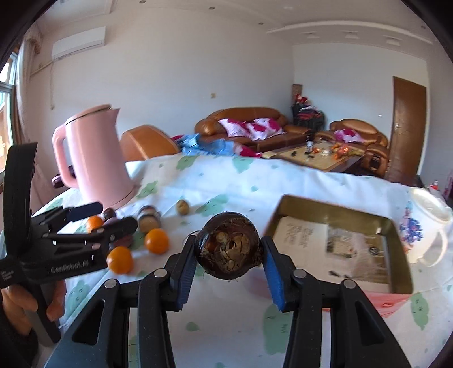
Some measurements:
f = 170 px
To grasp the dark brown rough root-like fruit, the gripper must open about 4.1 centimeters.
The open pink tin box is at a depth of 24.7 centimeters.
